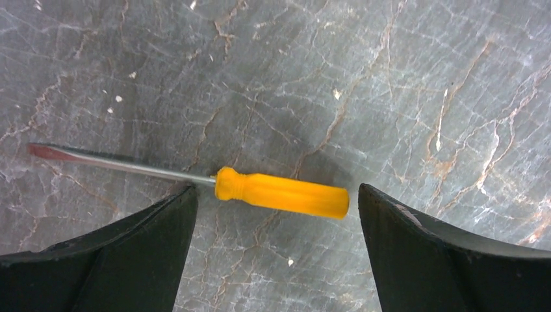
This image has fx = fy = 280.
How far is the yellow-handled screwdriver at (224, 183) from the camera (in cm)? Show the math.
True span ≈ 16.1 cm
Opposite edges: (28, 150), (348, 204)
Span in the image = √((348 − 28)² + (204 − 150)²) = 325 px
Distance = focal length × true span / span in the image = 280 × 16.1 / 325 = 13.9 cm
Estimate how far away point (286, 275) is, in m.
0.18
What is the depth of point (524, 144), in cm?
15.7
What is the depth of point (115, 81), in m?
0.13
